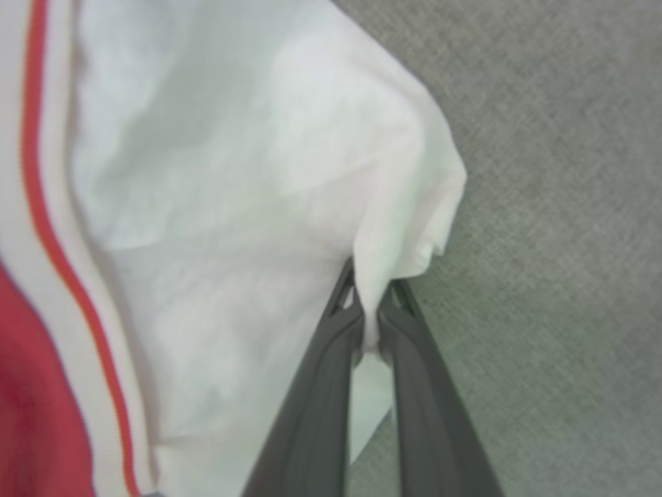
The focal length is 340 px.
If I drew a straight line from the point at x=196, y=156 to the point at x=492, y=319, how long would it be?
[A] 2.0 in [B] 6.5 in [C] 3.6 in [D] 11.6 in
-> C
At what distance from the camera does the point at x=594, y=19 appear?
[A] 0.4 in [B] 1.4 in [C] 0.7 in [D] 2.9 in
-> D
Camera distance of the point at x=492, y=319?
[A] 15.7 in [B] 3.7 in [C] 1.8 in [D] 7.6 in
-> B
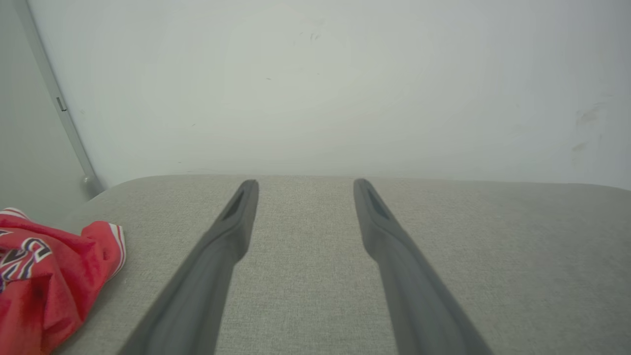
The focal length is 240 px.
If I drew a straight line from the point at x=246, y=329 to the point at x=189, y=205, how long would it be?
[A] 9.0 in [B] 2.9 in [C] 5.1 in
-> A
At what distance from the camera does the point at x=246, y=329 appear?
[A] 4.3 in [B] 8.2 in
-> B
Camera distance of the point at x=575, y=75?
[A] 6.6 in [B] 21.9 in [C] 12.0 in
-> B
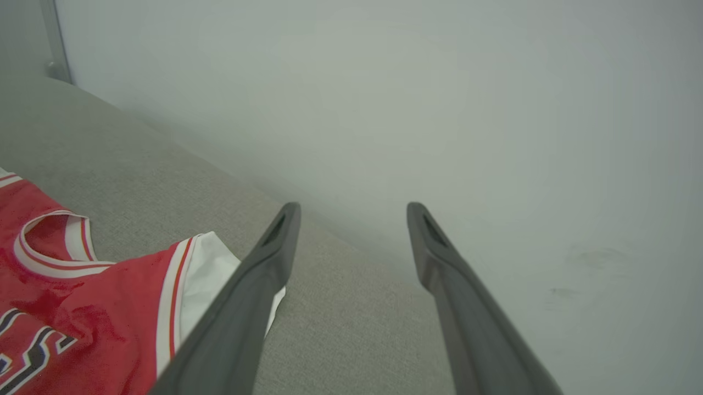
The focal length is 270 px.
If I drew a straight line from the point at x=98, y=20 to the point at x=369, y=313, how long would it be?
[A] 17.7 in [B] 36.2 in
-> B
At what distance from the camera does the point at x=334, y=369 appear?
[A] 4.4 in [B] 16.2 in [C] 6.8 in [D] 10.5 in
-> D
Camera distance of the point at x=475, y=139?
[A] 11.9 in [B] 17.4 in [C] 37.6 in [D] 25.6 in
-> B
